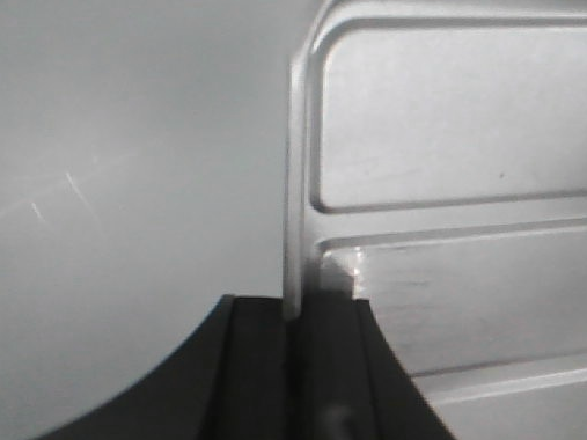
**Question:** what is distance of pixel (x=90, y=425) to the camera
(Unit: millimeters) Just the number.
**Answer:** 70

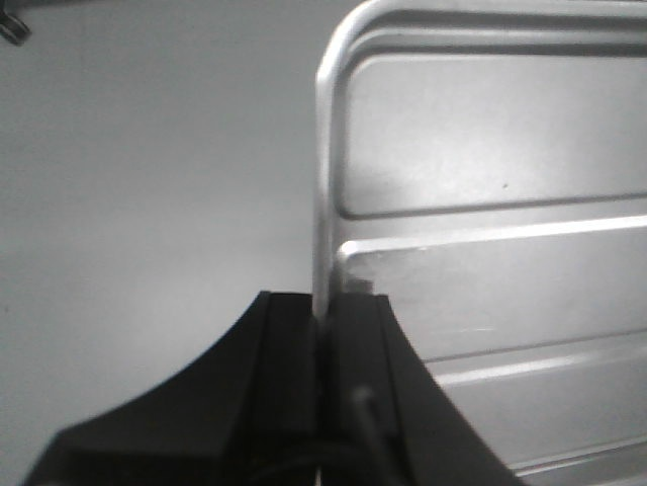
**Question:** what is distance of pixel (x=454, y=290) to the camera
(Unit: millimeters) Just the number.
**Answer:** 149

